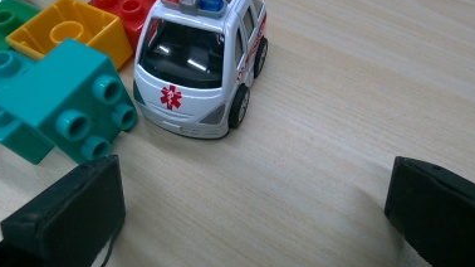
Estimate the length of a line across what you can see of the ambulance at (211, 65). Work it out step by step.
Real size ~ 5.3 cm
Endpoints: (136, 57), (261, 71)
Size in the image = sqrt((261 - 136)**2 + (71 - 57)**2) = 126 px
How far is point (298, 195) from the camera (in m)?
0.100
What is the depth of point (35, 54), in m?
0.104
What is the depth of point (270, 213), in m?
0.097
